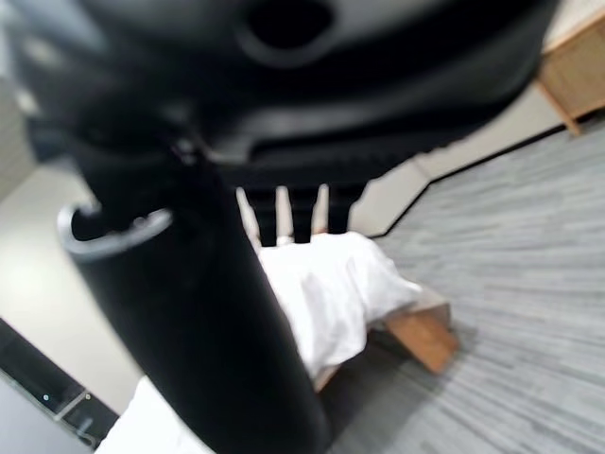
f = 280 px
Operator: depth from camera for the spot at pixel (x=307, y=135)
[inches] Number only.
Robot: 2.3
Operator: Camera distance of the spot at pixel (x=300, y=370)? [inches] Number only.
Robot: 3.3
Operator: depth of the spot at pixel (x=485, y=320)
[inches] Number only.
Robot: 42.2
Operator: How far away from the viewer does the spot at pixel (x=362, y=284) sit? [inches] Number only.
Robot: 35.0
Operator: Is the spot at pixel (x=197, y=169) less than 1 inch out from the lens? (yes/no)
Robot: no
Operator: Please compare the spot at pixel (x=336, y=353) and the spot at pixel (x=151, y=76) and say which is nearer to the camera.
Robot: spot at pixel (x=151, y=76)
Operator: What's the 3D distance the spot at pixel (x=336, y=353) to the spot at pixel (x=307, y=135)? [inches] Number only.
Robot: 35.5
